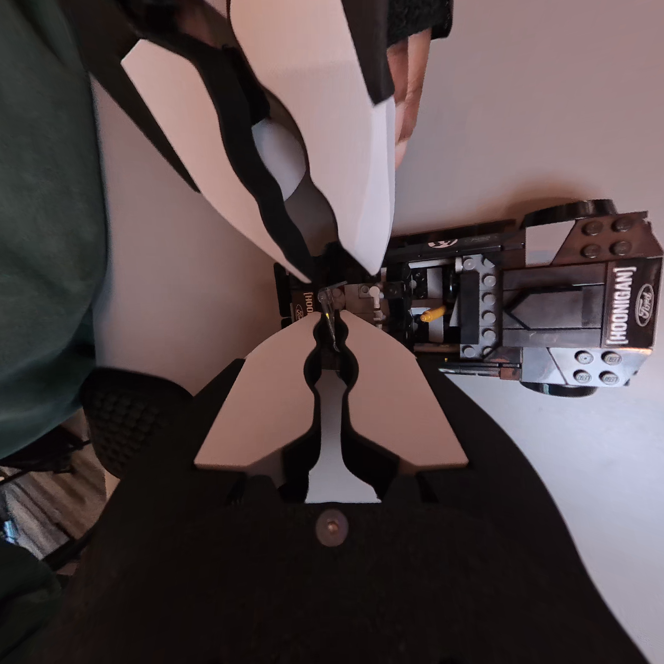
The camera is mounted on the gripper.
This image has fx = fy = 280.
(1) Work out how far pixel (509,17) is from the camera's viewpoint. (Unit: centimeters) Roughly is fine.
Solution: 12
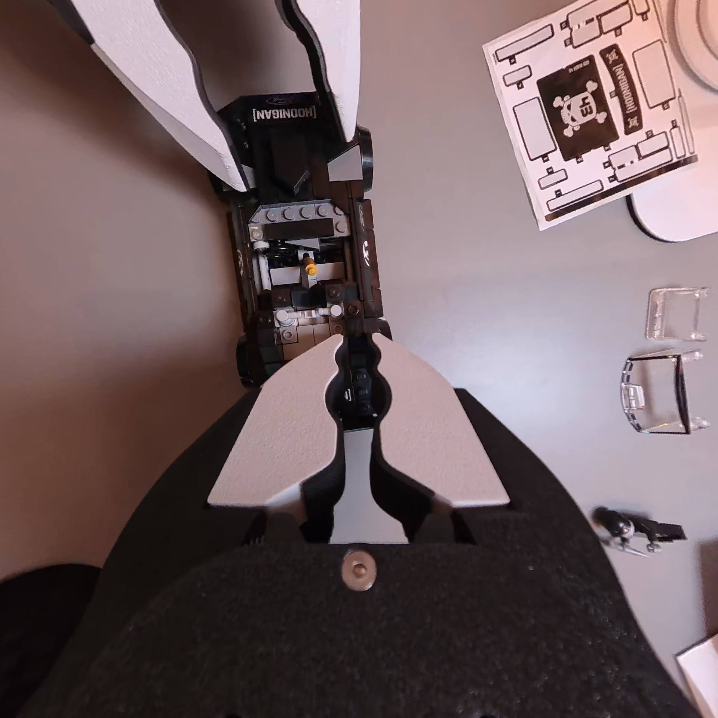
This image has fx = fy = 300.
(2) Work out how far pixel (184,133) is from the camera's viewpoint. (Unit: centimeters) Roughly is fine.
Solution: 11
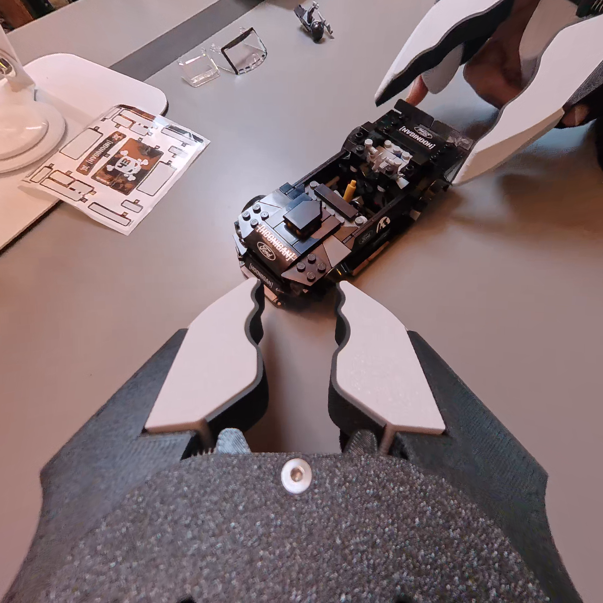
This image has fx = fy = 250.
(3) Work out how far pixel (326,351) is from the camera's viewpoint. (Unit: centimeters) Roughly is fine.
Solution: 15
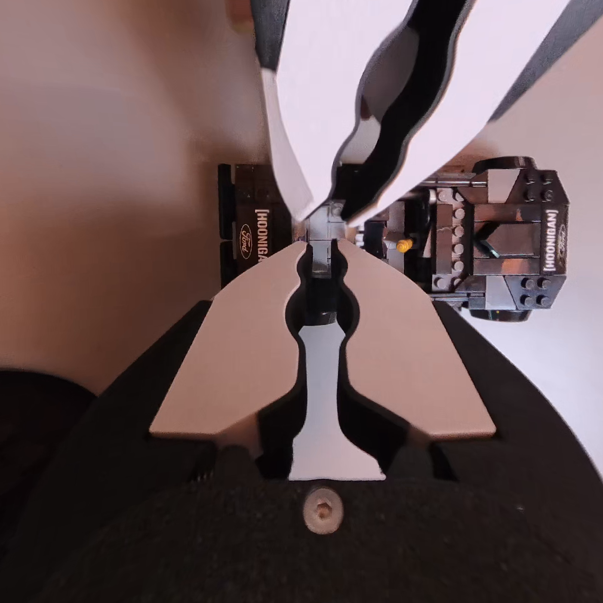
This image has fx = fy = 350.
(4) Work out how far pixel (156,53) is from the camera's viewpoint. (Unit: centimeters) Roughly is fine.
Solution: 16
